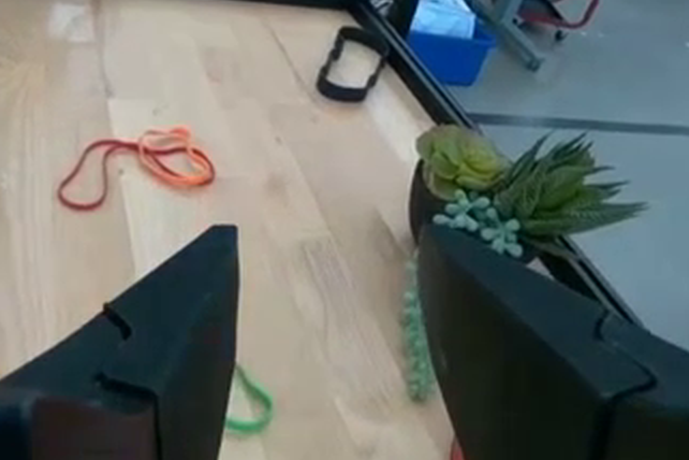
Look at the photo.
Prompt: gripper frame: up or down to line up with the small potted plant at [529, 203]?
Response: Down

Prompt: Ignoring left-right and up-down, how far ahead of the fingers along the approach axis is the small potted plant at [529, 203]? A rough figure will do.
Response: Approx. 284 millimetres

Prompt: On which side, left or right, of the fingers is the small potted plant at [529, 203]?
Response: Right

